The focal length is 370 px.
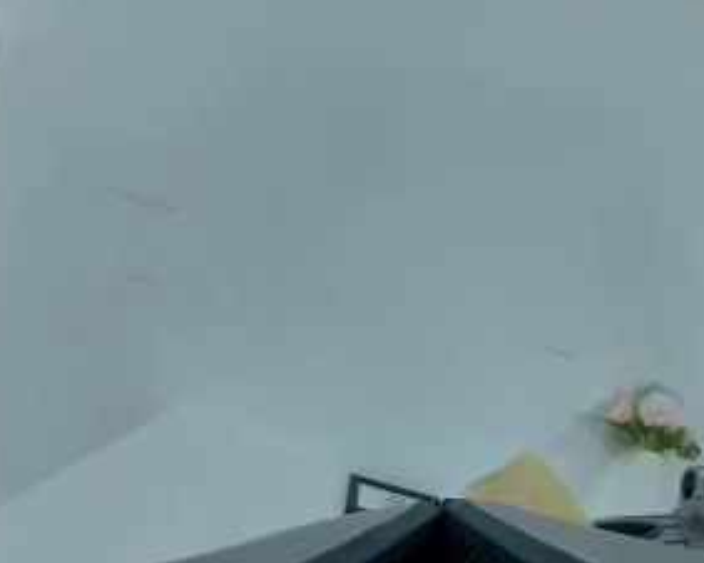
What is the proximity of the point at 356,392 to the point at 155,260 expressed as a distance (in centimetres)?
39.7

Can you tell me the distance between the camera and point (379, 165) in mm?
609

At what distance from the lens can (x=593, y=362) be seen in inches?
21.98

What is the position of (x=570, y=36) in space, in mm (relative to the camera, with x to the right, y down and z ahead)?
(420, -522, 612)

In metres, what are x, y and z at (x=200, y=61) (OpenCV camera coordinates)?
(-0.292, -0.400, 0.648)

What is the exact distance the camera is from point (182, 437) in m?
0.54

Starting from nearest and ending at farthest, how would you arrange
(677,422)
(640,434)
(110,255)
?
1. (677,422)
2. (640,434)
3. (110,255)

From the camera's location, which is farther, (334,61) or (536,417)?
(334,61)

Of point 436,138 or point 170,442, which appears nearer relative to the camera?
point 170,442

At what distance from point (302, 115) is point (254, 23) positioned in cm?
22.9

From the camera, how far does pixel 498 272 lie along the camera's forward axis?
0.58 m

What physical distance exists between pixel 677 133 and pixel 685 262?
29.1 cm

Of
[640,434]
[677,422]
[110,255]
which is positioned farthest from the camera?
[110,255]

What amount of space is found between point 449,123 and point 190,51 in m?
0.50

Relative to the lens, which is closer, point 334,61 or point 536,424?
point 536,424

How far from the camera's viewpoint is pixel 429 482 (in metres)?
0.56

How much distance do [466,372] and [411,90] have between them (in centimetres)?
49.3

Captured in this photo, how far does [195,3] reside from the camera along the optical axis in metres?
0.66

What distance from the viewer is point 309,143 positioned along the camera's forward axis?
0.62 metres

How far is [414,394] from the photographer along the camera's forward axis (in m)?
0.58

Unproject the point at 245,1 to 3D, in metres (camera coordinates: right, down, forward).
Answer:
(-0.230, -0.538, 0.655)

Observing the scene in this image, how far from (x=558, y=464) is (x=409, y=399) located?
30.2 cm

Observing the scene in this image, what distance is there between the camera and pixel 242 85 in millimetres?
637
